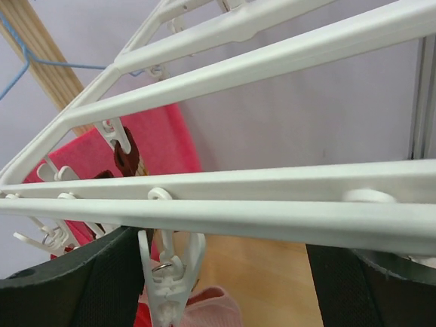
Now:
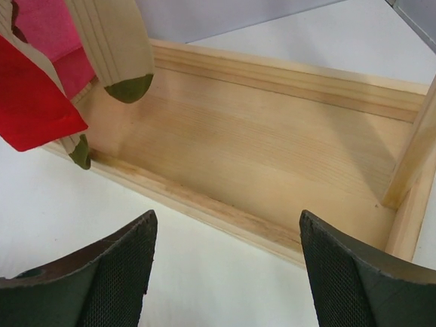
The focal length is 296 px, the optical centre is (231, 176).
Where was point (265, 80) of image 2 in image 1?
hidden
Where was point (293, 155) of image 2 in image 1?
out of view
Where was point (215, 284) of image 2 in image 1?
out of view
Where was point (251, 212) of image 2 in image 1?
out of view
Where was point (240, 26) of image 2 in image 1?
hidden
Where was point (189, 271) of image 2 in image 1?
out of view
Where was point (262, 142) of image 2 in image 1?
hidden
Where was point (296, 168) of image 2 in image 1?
out of view
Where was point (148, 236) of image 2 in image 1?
on the gripper
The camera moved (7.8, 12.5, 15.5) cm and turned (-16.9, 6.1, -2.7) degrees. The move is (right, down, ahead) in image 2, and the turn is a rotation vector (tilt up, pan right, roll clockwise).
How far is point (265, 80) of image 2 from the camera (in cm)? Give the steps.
In image 1: hidden, so can't triangulate
Depth ≈ 42.2 cm
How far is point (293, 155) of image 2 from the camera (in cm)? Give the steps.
In image 1: out of view, so can't triangulate
Depth ≈ 36.6 cm
